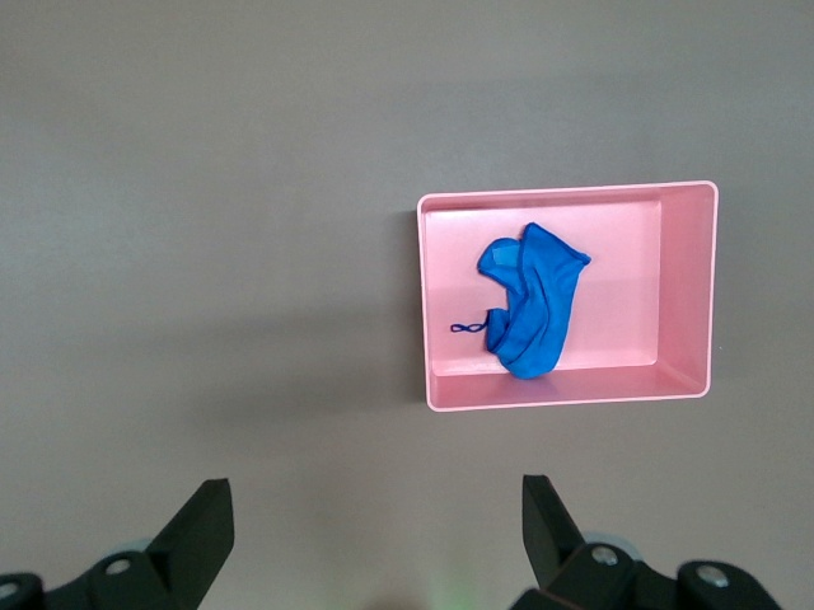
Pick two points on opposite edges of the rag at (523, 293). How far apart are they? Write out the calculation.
Real size ≈ 17.7 cm
Endpoints: (502, 364), (544, 228)
Size in the image = √((544 − 502)² + (364 − 228)²) = 142 px
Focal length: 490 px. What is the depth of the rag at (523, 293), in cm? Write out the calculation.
Distance = focal length × real size / size in the image = 490 × 17.7 / 142 = 61.1 cm
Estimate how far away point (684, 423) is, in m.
0.655
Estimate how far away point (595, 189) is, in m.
0.523
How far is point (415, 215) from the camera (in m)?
0.615
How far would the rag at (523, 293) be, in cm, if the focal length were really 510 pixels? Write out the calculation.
Distance = focal length × real size / size in the image = 510 × 17.7 / 142 = 63.6 cm
